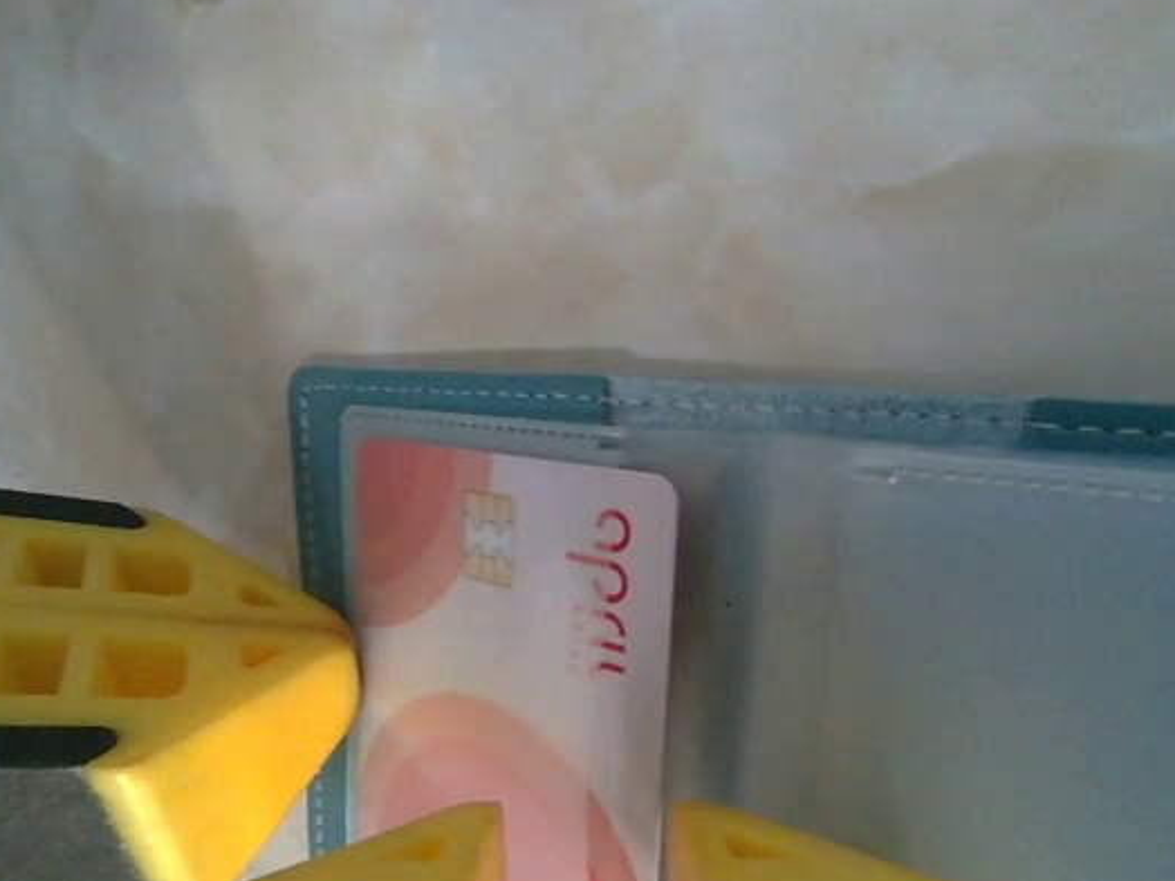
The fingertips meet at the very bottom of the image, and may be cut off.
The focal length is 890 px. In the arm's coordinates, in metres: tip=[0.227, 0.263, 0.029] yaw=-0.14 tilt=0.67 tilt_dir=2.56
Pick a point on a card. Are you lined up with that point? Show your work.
Card: at (510, 581)
Going straight down, the gripper lands at: (637, 807)
Gap right in the image ≈ -0.018 m
Gap up in the image ≈ 0.024 m
Image right, in the arm's axes = (cos(yaw), sin(yaw)) = (cos(-0.14), sin(-0.14)) = (0.990, -0.140)
Image up, in the arm's axes = (-sin(yaw), cos(yaw)) = (0.140, 0.990)
Move = gap right × image right + gap up × image up = -0.018 × (0.990, -0.140) + 0.024 × (0.140, 0.990) = (-0.014, 0.026) m
Target = tip + move = (0.227, 0.263) + (-0.014, 0.026) = (0.213, 0.289) m
Distance to move = √((-0.014)² + 0.026²) = 0.030 m
Lined up (within 0.02 m)? 0.030 ≥ 0.02, so no
